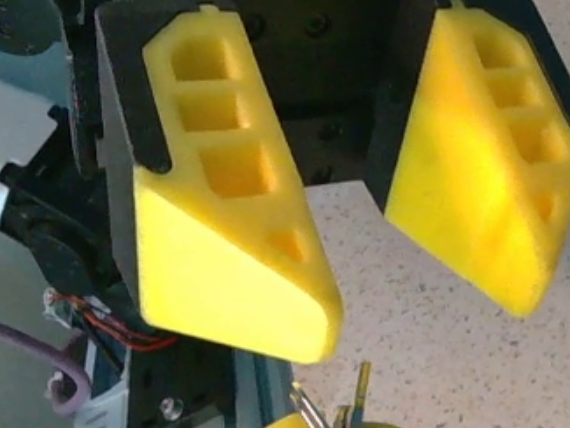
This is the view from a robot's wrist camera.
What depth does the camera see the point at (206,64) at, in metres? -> 0.127 m.
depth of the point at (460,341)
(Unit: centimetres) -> 34.8 cm.
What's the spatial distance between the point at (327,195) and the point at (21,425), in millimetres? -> 268 mm.
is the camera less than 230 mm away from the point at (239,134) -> Yes.
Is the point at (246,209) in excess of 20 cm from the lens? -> No.
